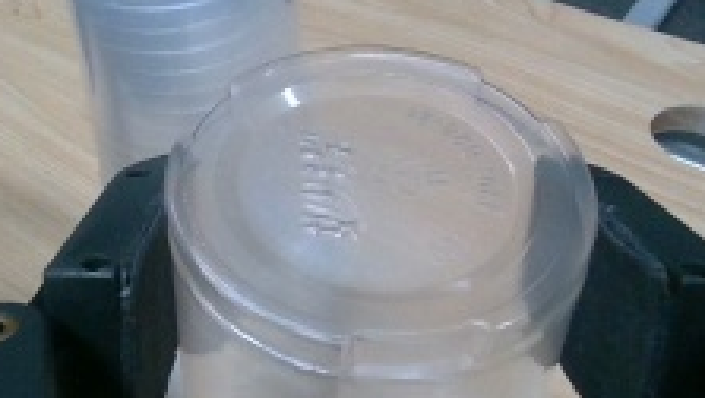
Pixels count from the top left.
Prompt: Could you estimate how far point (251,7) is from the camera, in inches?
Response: Looks like 5.6 in.

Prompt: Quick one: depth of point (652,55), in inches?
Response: 16.3 in.

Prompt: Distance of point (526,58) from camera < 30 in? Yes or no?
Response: yes

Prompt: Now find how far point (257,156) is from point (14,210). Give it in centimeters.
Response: That's roughly 28.5 cm.

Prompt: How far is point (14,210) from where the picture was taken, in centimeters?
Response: 31.9 cm or so.

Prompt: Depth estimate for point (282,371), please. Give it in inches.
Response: Roughly 2.8 in.

